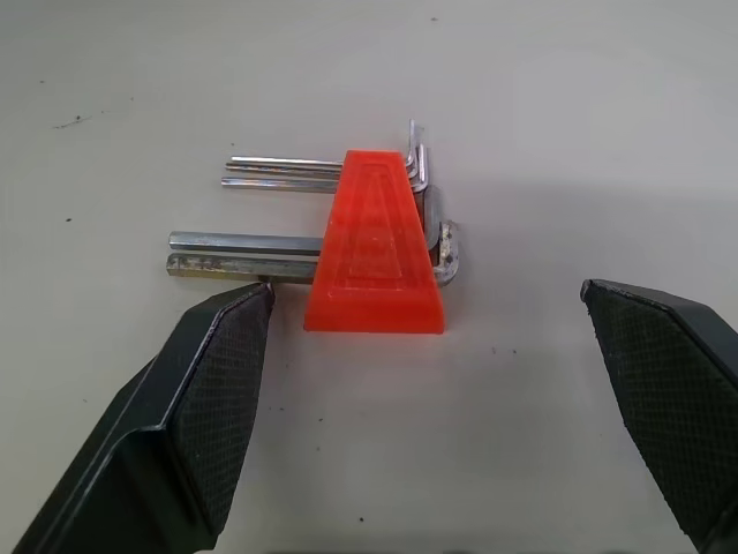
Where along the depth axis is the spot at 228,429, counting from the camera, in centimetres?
7.3 centimetres
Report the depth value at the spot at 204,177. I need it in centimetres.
12.5 centimetres
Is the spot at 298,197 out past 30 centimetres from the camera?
No
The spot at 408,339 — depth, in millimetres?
108 millimetres
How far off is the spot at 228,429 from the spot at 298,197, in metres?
0.070 metres
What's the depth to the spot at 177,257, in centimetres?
11.0 centimetres
